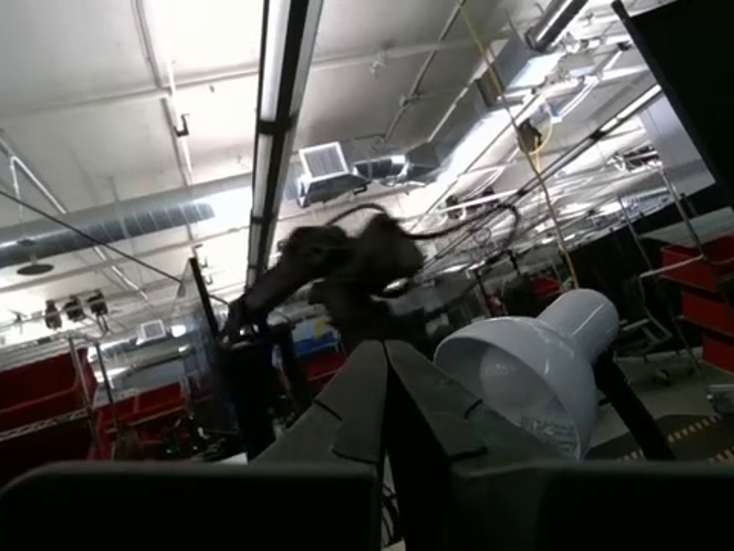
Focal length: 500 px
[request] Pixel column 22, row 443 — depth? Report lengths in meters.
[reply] 2.855 meters
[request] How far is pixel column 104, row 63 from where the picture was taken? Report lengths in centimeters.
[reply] 239.0 centimeters
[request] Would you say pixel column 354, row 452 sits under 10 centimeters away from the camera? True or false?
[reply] true
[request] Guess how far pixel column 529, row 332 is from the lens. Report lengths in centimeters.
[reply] 36.5 centimeters
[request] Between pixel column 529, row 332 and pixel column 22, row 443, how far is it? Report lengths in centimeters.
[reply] 349.3 centimeters
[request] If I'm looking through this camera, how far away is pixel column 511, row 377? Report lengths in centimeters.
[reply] 41.2 centimeters
